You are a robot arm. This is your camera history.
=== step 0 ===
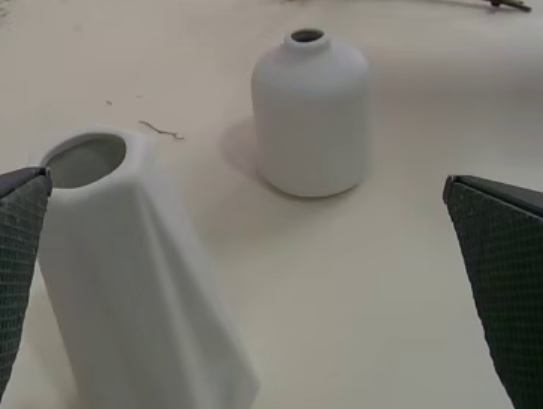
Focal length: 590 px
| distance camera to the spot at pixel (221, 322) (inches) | 8.8 |
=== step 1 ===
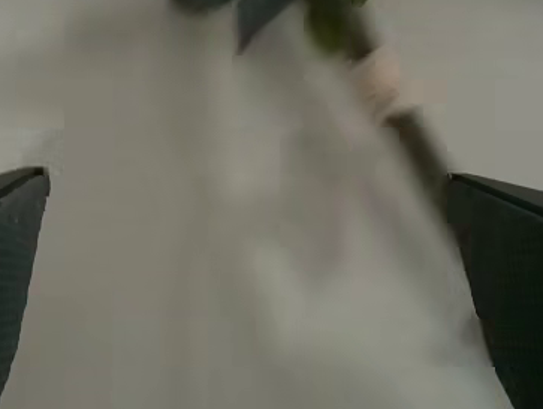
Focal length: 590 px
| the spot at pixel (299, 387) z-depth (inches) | 6.8 |
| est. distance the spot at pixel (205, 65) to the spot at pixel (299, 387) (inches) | 4.4 |
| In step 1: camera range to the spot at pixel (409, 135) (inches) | 7.4 |
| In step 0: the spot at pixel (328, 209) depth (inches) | 14.6 |
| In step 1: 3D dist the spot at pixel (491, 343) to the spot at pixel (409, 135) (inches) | 4.1 |
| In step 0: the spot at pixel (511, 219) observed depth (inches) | 3.4 |
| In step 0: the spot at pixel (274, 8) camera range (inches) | 24.7 |
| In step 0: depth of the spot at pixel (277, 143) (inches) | 13.5 |
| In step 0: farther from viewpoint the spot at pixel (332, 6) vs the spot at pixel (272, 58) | spot at pixel (332, 6) |
